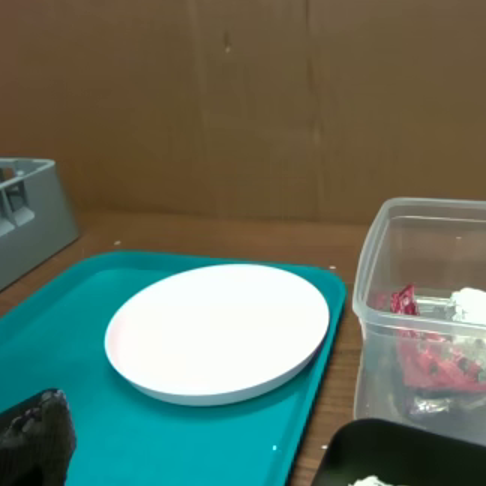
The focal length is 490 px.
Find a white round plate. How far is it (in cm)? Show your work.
Position in the image: (218, 332)
Opposite edges: (107, 334), (324, 334)
Apparent size = 324 − 107 = 217 px
True size ≈ 17.9 cm
Distance = focal length × true size / apparent size = 490 × 17.9 / 217 = 40.4 cm
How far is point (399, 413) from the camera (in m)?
0.300
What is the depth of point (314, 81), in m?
0.571
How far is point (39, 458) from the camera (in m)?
0.084
